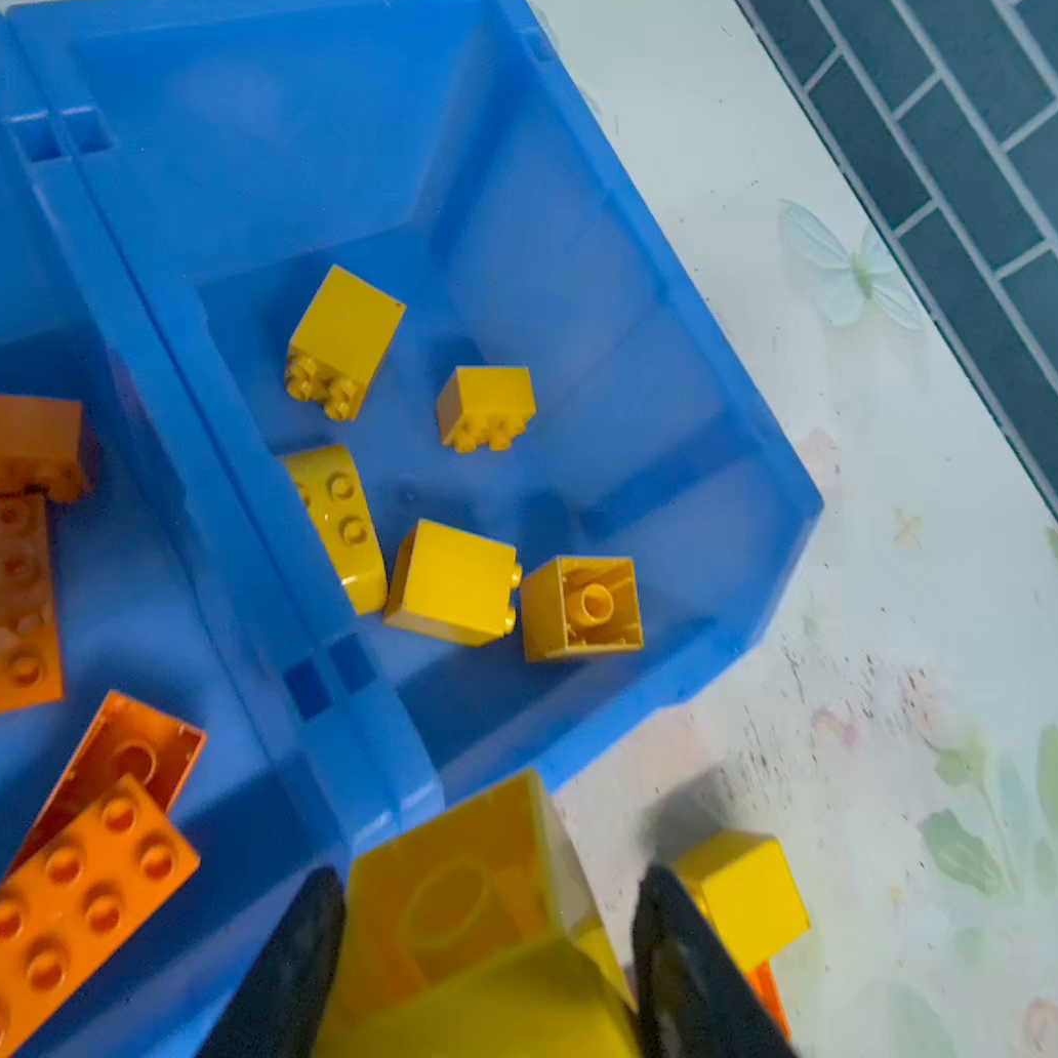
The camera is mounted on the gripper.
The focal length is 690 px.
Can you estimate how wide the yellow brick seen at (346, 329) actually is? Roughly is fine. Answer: Approx. 3 cm
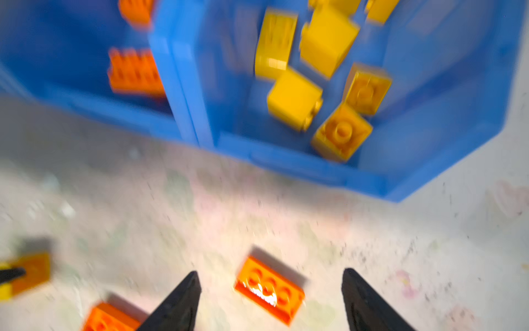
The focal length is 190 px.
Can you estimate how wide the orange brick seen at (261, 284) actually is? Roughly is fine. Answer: Approx. 3 cm
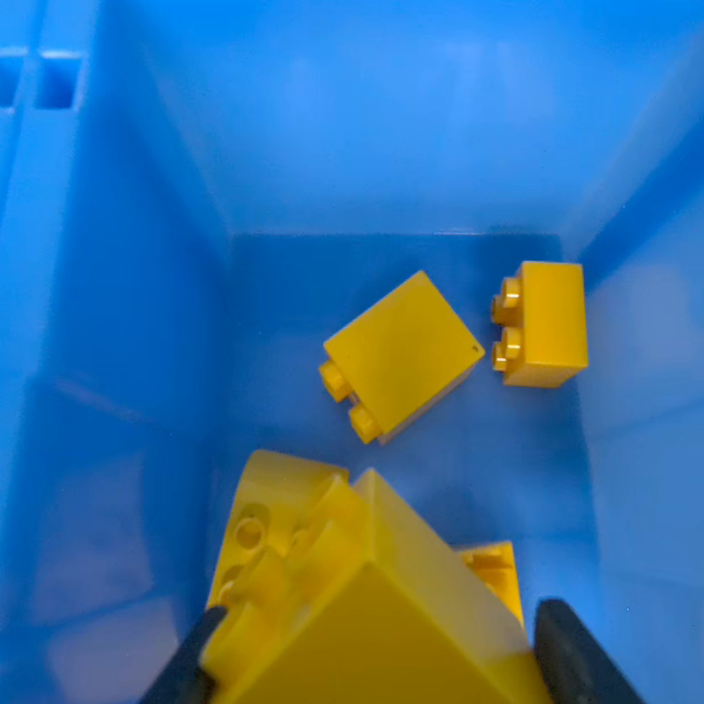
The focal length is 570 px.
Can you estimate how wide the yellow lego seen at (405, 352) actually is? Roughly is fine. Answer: Approx. 4 cm
